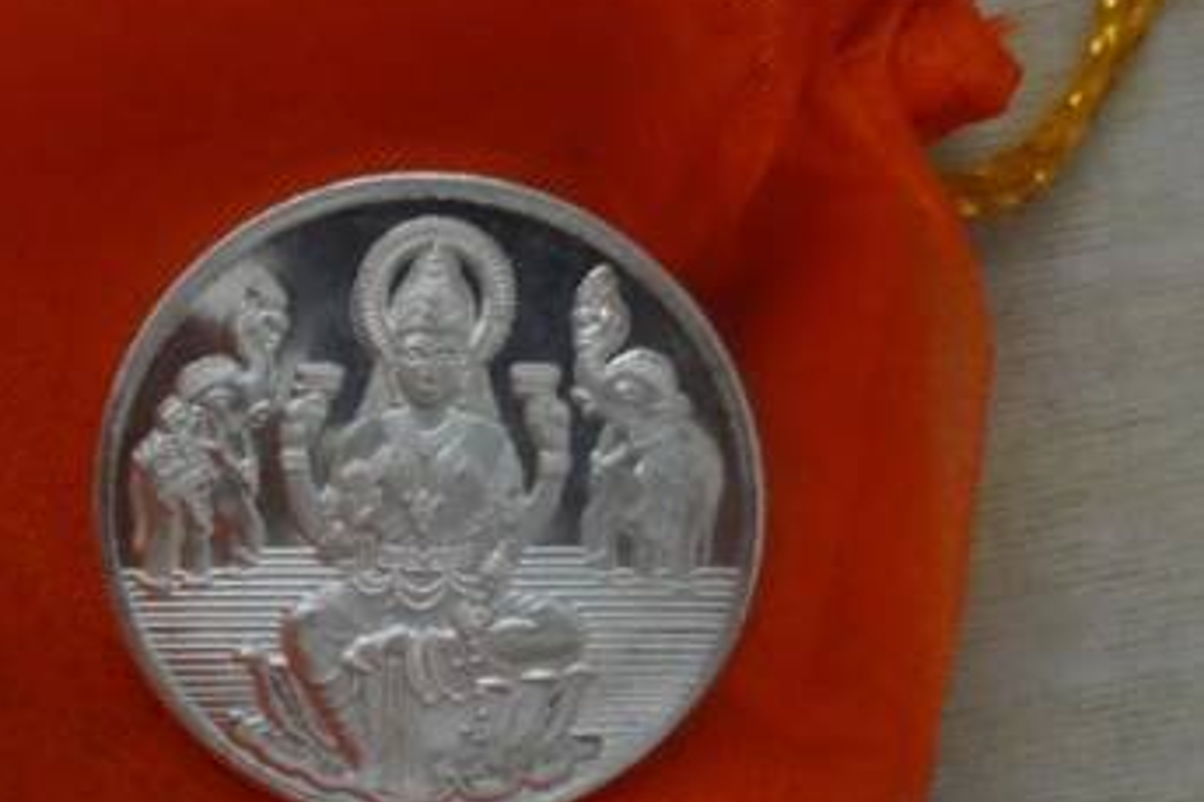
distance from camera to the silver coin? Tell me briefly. The range from the camera to the silver coin is 16.2 cm.
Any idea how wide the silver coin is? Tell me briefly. The silver coin is roughly 3.2 cm across.
